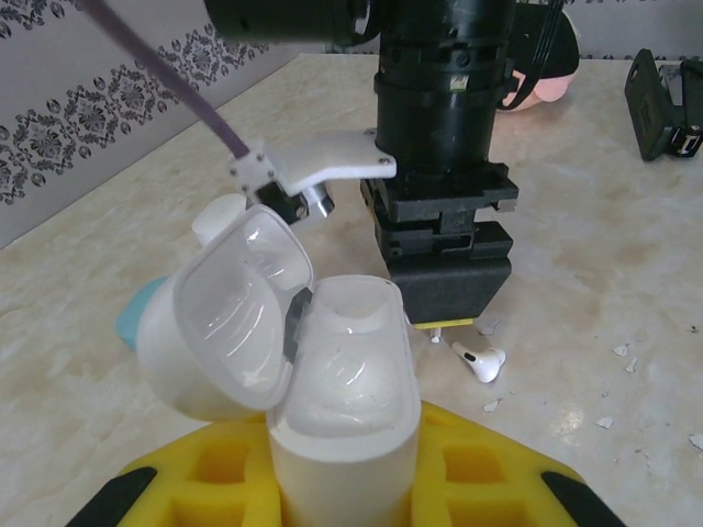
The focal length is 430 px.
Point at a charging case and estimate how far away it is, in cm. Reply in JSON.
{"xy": [341, 407], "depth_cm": 6.1}
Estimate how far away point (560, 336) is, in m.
0.256
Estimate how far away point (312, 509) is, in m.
0.056
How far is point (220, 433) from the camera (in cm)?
7.2
